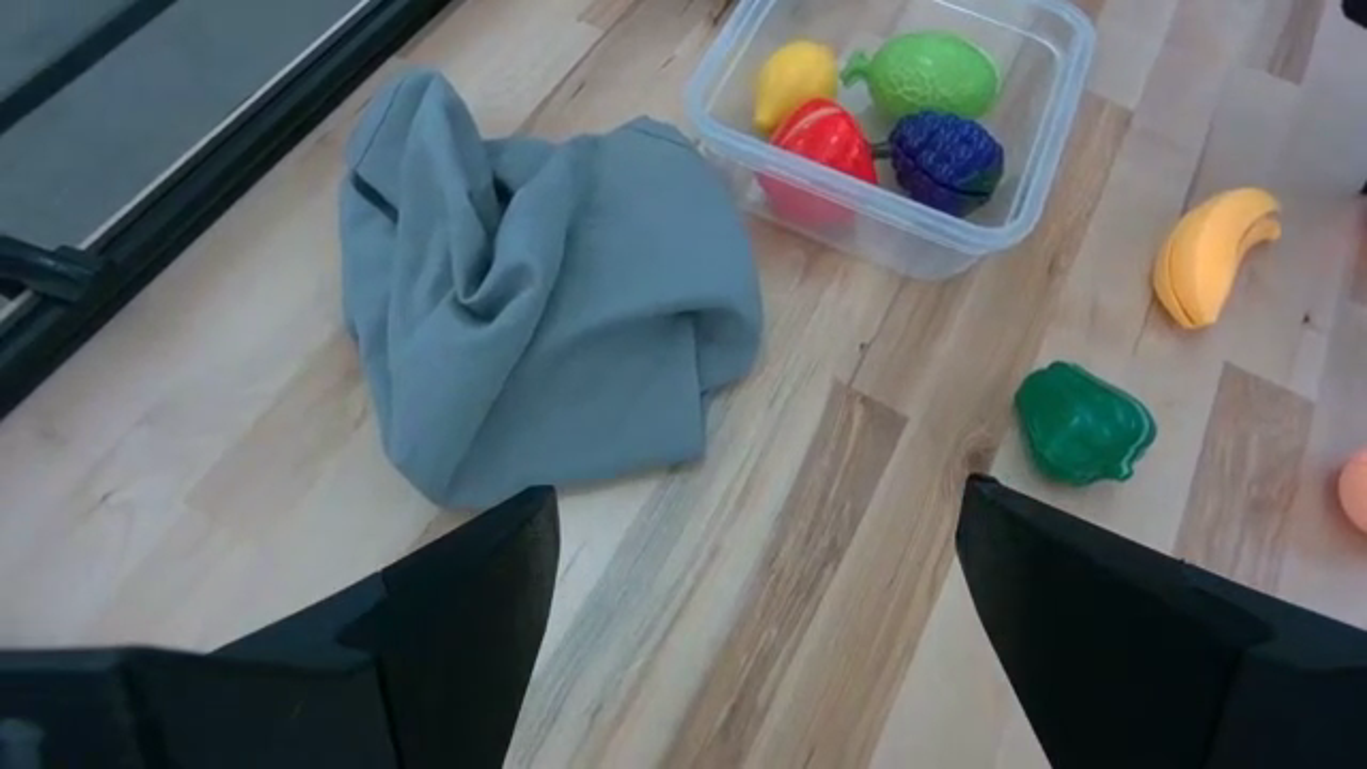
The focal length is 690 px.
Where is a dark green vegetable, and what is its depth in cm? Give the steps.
Location: (1090, 428)
Edge pixels: (1051, 478), (1104, 382)
Apparent size = √((1104 − 1051)² + (478 − 382)²) = 110 px
True size ≈ 4.8 cm
Distance from the camera = focal length × true size / apparent size = 690 × 4.8 / 110 = 30.1 cm
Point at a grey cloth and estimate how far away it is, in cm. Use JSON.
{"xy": [552, 287], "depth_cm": 28.6}
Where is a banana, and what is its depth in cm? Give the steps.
Location: (1231, 223)
Edge pixels: (1180, 225), (1238, 269)
Apparent size = √((1238 − 1180)² + (269 − 225)²) = 73 px
True size ≈ 3.5 cm
Distance from the camera = focal length × true size / apparent size = 690 × 3.5 / 73 = 33.1 cm
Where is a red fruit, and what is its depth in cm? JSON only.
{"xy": [819, 135], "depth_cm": 33.3}
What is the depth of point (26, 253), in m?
0.306
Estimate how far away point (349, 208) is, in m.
0.330
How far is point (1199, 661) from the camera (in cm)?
6.1
